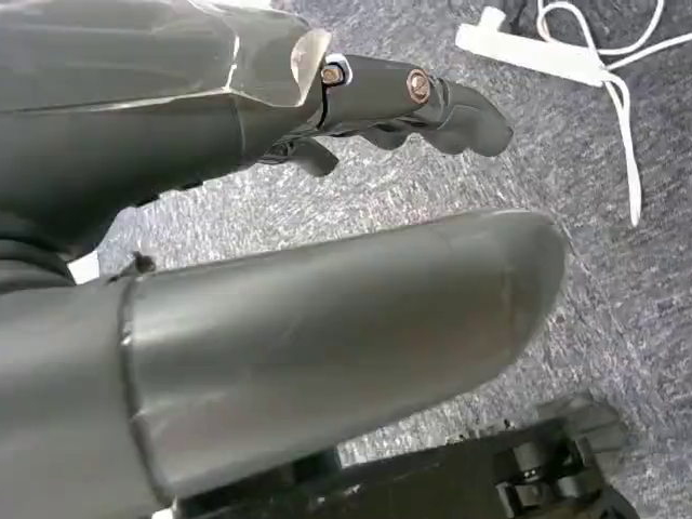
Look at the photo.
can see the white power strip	Y
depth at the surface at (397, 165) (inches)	30
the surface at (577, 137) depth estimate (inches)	23
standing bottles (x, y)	standing bottles not visible
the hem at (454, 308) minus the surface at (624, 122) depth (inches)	hem not found
